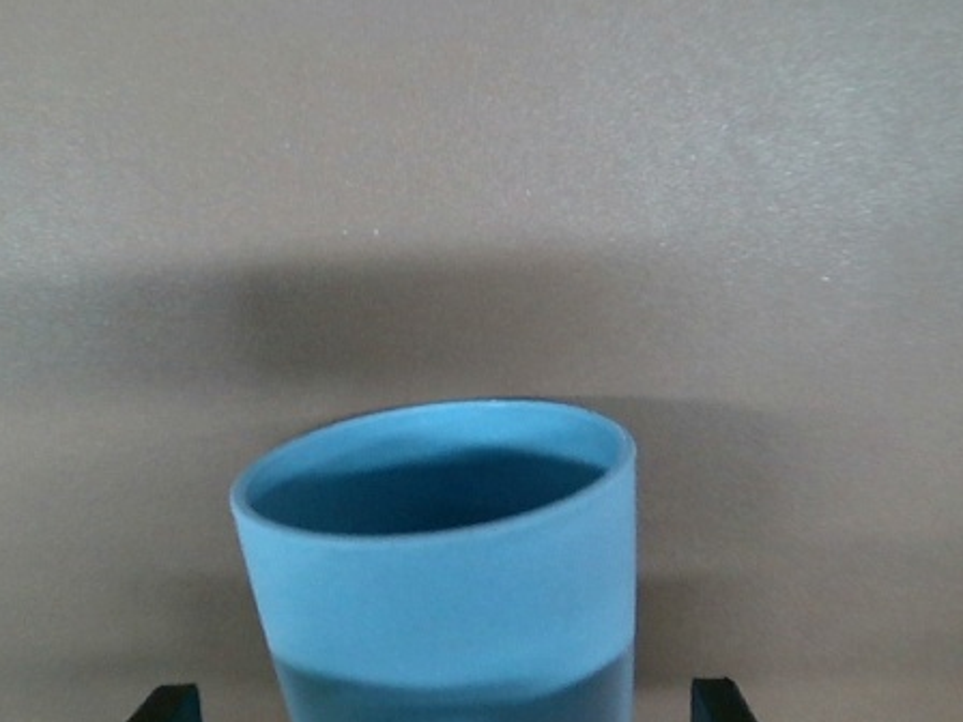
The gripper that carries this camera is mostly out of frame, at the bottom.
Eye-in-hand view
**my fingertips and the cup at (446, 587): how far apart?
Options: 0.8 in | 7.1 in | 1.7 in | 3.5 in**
1.7 in

